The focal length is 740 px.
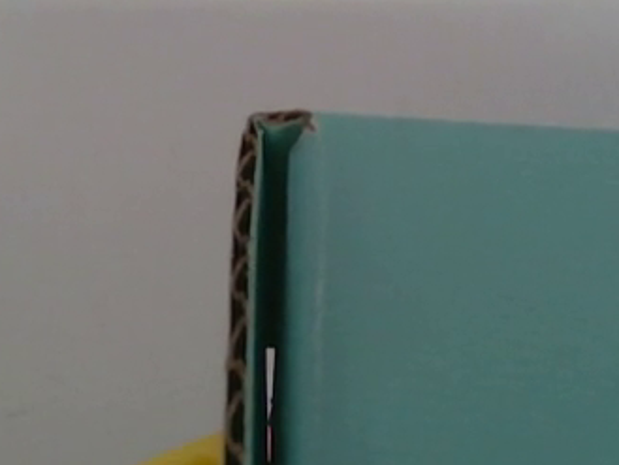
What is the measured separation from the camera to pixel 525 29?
10.74 inches

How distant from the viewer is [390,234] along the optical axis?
0.062 meters

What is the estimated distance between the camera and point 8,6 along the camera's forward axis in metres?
0.187

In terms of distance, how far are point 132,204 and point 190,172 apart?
0.061ft

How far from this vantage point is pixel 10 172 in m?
0.173

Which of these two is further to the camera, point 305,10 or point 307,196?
point 305,10

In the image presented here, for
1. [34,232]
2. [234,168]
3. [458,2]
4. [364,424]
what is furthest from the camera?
[458,2]

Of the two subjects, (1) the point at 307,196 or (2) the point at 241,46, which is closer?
(1) the point at 307,196

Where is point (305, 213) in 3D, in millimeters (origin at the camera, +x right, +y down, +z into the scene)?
(0, -2, 62)

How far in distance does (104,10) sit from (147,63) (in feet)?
0.064

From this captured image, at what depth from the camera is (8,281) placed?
16.5 cm

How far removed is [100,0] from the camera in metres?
0.200

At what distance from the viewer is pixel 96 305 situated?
6.75 inches

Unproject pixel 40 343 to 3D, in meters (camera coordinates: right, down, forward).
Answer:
(-0.060, 0.025, 0.163)

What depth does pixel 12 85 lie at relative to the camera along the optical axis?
0.592ft

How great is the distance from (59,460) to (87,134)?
0.079m

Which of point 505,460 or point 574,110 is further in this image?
point 574,110

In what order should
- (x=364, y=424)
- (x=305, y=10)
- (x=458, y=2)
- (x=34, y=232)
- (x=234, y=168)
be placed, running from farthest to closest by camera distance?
1. (x=458, y=2)
2. (x=305, y=10)
3. (x=234, y=168)
4. (x=34, y=232)
5. (x=364, y=424)

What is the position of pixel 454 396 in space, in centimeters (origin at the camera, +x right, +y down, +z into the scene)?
(1.1, 1.2, 5.6)

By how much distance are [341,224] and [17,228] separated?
129 millimetres

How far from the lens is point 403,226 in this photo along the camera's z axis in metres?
0.063

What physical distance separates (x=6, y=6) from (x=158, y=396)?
0.356 ft

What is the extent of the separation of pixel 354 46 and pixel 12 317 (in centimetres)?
13.4
